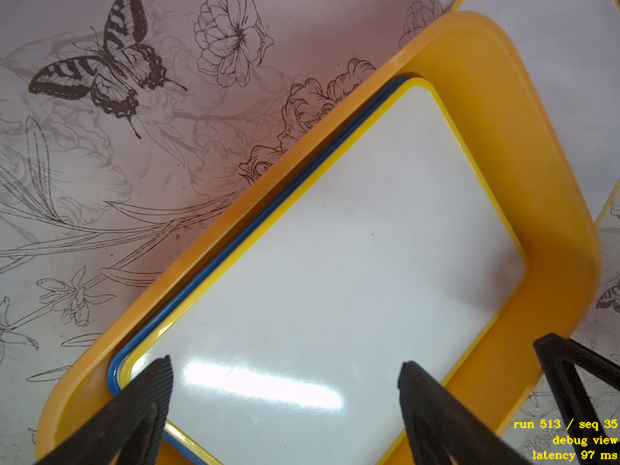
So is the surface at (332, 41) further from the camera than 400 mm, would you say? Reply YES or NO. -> NO
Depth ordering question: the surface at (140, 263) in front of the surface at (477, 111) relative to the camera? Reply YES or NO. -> YES
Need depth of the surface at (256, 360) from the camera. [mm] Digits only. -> 178
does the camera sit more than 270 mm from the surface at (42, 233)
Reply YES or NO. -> NO
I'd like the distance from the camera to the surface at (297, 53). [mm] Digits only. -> 201
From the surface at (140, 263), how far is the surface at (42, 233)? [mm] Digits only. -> 62
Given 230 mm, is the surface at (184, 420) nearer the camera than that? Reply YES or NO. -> YES
